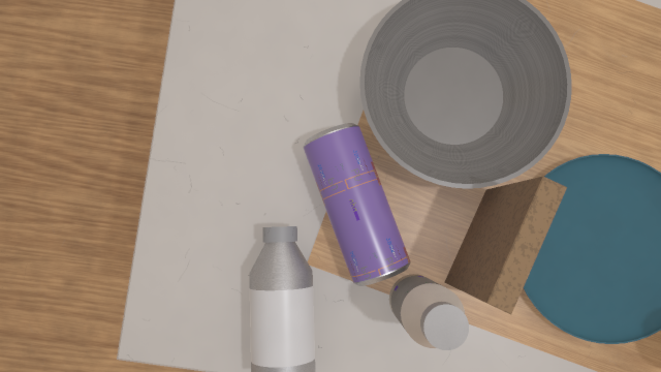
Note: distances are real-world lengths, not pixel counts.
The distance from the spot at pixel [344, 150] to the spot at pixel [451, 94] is 0.12 meters.
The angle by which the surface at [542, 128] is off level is 51 deg.
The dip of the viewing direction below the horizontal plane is 86 deg.
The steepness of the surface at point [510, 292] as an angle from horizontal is 0 deg.
